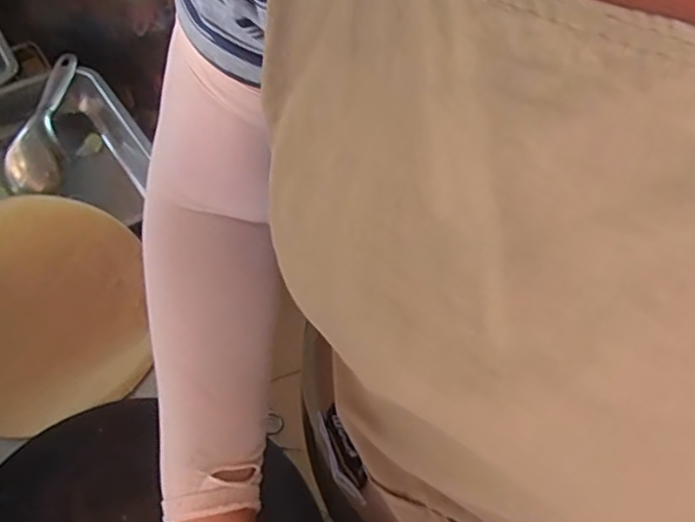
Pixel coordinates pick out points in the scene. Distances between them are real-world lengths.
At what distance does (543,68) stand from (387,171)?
0.061 meters

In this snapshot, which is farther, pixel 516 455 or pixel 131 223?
pixel 131 223

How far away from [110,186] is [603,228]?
0.672 m

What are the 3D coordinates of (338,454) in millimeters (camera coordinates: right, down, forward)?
(-7, 131, 408)

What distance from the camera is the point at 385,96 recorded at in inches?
8.14

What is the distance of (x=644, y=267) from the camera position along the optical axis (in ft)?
0.540

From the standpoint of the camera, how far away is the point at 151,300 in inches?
14.59

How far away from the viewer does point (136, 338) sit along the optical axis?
547mm

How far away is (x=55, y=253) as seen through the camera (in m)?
0.557

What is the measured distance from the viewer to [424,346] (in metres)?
0.220

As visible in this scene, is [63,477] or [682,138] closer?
[682,138]

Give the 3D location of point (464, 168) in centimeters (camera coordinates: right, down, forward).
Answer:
(3.5, -2.7, 19.3)

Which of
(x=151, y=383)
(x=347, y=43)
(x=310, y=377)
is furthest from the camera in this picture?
(x=151, y=383)

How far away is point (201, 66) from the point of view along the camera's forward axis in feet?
0.987

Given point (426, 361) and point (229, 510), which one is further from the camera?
point (229, 510)

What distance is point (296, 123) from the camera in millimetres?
228

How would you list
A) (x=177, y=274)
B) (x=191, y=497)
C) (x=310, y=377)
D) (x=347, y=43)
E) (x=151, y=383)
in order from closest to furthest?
(x=347, y=43), (x=191, y=497), (x=177, y=274), (x=310, y=377), (x=151, y=383)

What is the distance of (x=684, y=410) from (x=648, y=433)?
0.041 ft

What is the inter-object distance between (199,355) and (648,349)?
0.831 feet

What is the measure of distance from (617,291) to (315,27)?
0.123m

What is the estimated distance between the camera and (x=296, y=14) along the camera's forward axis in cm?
20.7

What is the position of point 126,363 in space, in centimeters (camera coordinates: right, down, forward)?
(-19.8, 9.2, 53.0)

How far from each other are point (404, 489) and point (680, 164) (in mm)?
243
